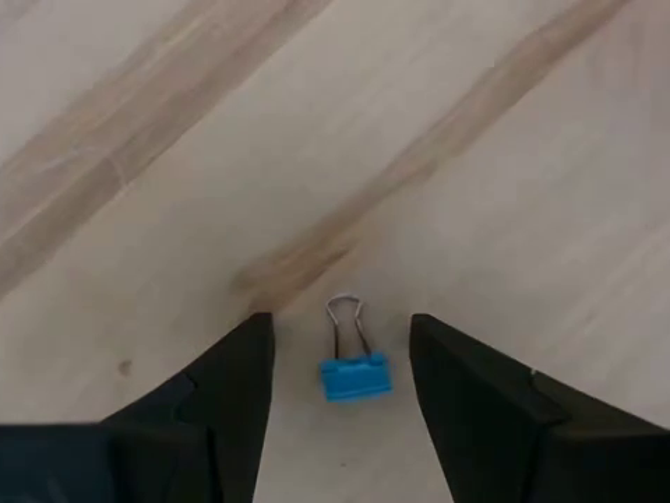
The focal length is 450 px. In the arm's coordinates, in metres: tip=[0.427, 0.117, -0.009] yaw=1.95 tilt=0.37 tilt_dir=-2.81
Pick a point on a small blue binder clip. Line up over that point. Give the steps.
Small blue binder clip: at (356, 379)
Where the gripper would land: (338, 329)
Error right in the picture ~ 0.004 m
Error up in the picture ~ -0.010 m
Picture right, in the arm's axes = (cos(yaw), sin(yaw)) = (cos(1.95), sin(1.95)) = (-0.370, 0.929)
Picture up, in the arm's axes = (-sin(yaw), cos(yaw)) = (-0.929, -0.370)
Move = error right * picture right + error up * picture up = 0.004 * (-0.370, 0.929) + (-0.010) * (-0.929, -0.370) = (0.008, 0.007) m
Target = tip + move = (0.427, 0.117) + (0.008, 0.007) = (0.435, 0.124) m
Distance to move = sqrt(0.008**2 + 0.007**2) = 0.011 m
Lined up already (within 0.02 m)? 0.011 < 0.02, so yes
